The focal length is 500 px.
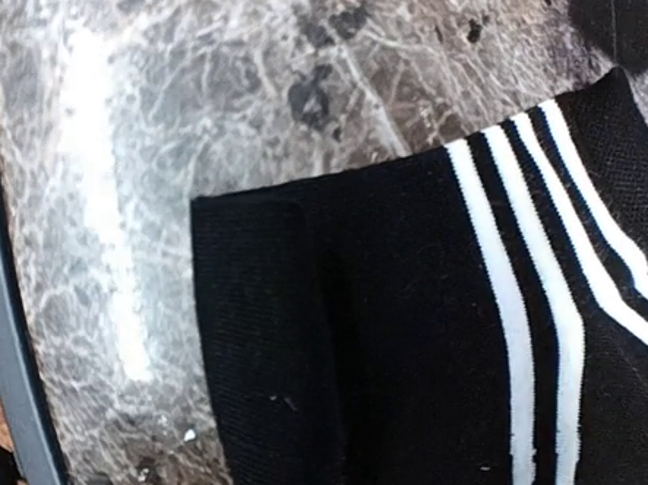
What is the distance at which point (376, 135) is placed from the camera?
92mm

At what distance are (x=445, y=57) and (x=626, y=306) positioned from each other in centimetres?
6.6

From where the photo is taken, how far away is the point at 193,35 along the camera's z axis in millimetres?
87

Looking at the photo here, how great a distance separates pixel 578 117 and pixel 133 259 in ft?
0.312

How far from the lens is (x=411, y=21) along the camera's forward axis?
0.304ft

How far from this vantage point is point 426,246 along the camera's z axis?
3.63 inches

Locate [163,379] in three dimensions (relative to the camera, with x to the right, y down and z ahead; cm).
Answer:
(-3.0, 2.6, 8.8)

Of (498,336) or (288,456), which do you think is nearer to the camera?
(288,456)

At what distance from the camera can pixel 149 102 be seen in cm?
8.6

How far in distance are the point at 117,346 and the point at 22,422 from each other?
0.028 m

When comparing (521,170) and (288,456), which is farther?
(521,170)

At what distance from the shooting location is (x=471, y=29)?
0.095 metres

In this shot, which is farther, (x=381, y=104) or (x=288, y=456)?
(x=381, y=104)

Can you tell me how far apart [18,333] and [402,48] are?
0.094m

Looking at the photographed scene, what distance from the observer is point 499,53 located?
9.6 cm

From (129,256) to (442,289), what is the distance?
0.192 ft

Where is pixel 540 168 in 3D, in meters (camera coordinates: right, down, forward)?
(0.044, -0.015, 0.096)

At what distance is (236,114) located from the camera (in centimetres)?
8.9

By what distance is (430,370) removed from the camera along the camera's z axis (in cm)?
9.3

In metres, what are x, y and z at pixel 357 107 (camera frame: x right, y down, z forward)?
(0.007, -0.025, 0.092)

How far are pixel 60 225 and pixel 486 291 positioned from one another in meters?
0.082
